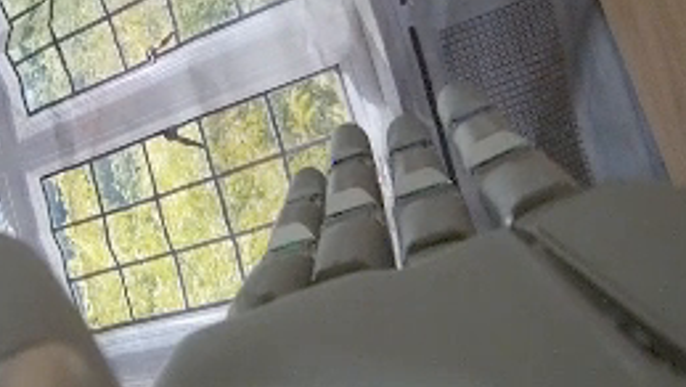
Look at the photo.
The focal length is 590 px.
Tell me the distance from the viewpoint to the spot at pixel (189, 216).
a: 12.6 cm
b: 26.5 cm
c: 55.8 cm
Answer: c: 55.8 cm
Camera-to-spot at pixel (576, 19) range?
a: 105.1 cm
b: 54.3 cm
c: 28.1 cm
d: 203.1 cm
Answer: b: 54.3 cm
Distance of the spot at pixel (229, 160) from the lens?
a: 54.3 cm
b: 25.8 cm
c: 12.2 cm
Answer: a: 54.3 cm
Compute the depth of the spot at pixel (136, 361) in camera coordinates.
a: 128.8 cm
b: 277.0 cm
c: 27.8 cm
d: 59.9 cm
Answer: d: 59.9 cm
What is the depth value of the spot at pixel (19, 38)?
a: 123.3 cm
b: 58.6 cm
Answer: b: 58.6 cm
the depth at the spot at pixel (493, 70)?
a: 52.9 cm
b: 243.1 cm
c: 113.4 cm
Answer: a: 52.9 cm
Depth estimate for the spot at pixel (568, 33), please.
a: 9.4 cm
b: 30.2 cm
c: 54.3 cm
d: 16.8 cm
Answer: c: 54.3 cm
